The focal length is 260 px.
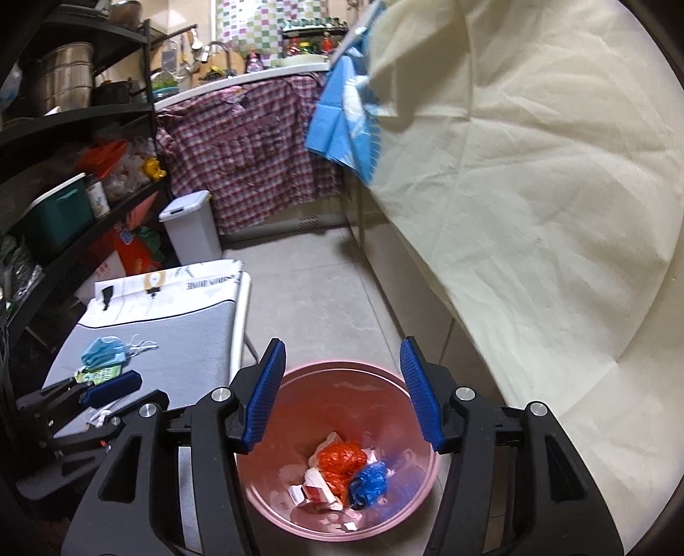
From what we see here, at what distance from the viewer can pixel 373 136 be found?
1.220 feet

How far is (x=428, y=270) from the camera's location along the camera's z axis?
27.2cm

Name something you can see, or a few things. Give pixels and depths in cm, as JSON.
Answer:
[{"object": "blue wad", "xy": [370, 481], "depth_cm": 38.2}, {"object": "orange bag", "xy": [342, 464], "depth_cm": 39.2}, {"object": "small red-and-white carton", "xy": [314, 492], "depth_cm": 34.8}]

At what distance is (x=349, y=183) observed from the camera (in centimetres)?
97.5

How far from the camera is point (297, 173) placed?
1.09m

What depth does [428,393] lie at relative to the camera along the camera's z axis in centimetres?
7.8

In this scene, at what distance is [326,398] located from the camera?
0.39 metres

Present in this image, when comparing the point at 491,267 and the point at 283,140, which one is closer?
the point at 491,267

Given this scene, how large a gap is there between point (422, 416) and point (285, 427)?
0.37 metres

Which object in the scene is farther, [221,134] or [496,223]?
[221,134]

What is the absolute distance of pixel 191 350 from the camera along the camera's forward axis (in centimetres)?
33.0

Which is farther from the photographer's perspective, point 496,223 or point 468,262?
point 468,262

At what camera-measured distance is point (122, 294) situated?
1.440ft

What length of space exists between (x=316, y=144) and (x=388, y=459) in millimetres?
852

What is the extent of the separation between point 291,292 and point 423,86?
0.82m

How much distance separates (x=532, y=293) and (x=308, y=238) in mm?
1191

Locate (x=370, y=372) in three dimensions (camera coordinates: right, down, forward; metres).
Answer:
(0.041, 0.129, 0.352)

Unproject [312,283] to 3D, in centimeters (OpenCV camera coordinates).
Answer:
(-11.0, 1.2, 98.5)
